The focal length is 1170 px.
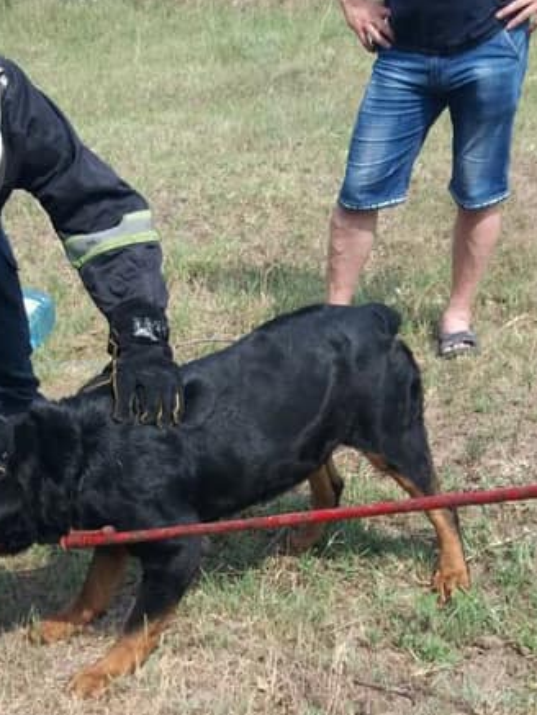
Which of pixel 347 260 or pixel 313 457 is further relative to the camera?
pixel 347 260

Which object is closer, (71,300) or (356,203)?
(356,203)

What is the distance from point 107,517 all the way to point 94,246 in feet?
2.34

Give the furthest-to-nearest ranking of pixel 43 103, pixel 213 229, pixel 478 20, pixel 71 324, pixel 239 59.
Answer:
1. pixel 239 59
2. pixel 213 229
3. pixel 71 324
4. pixel 478 20
5. pixel 43 103

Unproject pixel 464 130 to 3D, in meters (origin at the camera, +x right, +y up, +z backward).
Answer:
(0.69, 0.80, -4.30)

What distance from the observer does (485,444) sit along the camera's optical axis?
13.2 ft

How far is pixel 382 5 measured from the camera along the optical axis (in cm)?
437

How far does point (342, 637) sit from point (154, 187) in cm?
445

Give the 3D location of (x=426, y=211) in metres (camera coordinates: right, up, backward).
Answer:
(0.82, 0.75, -6.29)

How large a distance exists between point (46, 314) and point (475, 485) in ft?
6.95

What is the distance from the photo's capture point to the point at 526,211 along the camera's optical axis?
6122 millimetres

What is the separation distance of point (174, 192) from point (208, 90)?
2.74m

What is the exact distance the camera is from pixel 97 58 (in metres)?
11.0

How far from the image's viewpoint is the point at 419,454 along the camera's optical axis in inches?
128

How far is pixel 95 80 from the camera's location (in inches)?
395

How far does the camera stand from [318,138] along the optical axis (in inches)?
303

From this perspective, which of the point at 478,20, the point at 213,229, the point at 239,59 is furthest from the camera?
the point at 239,59

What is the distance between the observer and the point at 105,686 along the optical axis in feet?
9.44

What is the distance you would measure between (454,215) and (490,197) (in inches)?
73.6

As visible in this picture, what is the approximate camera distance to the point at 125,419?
286 centimetres

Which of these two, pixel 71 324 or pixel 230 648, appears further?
pixel 71 324

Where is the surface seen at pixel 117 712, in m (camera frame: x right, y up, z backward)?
(-0.37, -0.88, -2.82)

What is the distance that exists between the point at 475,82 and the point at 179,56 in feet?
22.8
